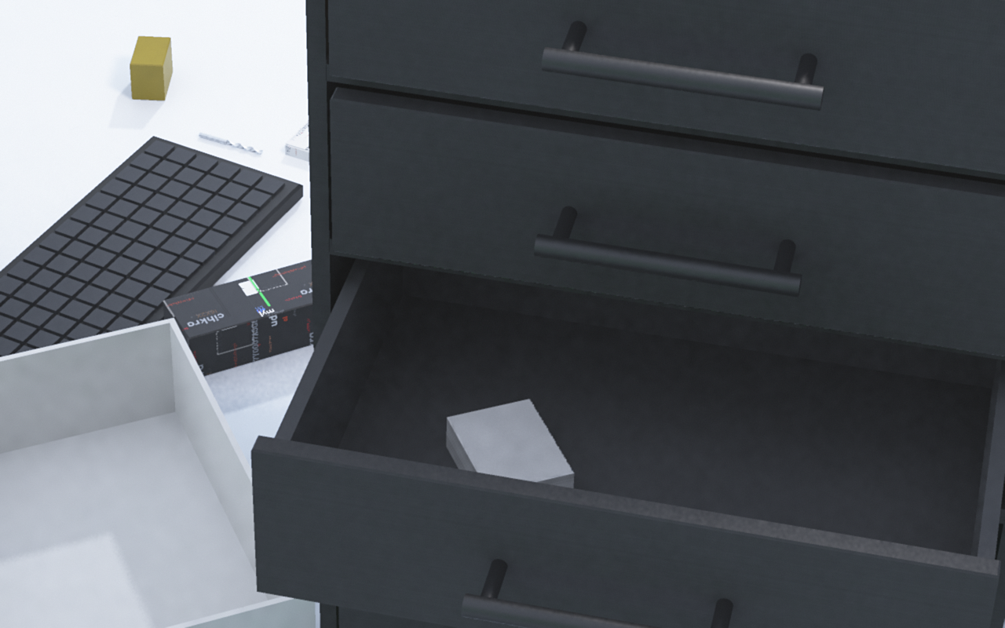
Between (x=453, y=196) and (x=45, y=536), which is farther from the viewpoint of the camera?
(x=45, y=536)

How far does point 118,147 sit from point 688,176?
0.815 metres

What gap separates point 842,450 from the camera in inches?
54.75

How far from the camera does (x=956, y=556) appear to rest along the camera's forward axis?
3.925 feet

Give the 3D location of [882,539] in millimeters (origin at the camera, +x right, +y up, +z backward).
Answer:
(192, -114, -1337)

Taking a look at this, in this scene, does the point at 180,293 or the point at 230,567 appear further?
the point at 180,293

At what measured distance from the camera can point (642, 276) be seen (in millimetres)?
1309

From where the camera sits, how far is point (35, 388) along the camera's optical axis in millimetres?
1686

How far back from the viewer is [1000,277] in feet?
4.140

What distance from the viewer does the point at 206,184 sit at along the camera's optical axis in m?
1.923

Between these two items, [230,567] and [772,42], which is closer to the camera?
[772,42]

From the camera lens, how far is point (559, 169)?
4.204 feet

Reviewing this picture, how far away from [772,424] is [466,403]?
6.39 inches

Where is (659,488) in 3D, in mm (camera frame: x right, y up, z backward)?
(81, -90, -1364)

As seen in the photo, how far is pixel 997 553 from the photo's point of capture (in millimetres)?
1386

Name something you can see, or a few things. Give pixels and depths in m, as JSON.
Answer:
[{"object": "box", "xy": [508, 444], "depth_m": 1.355}]

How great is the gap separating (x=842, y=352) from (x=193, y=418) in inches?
18.07

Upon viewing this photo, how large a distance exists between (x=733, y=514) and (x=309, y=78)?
1.009 feet
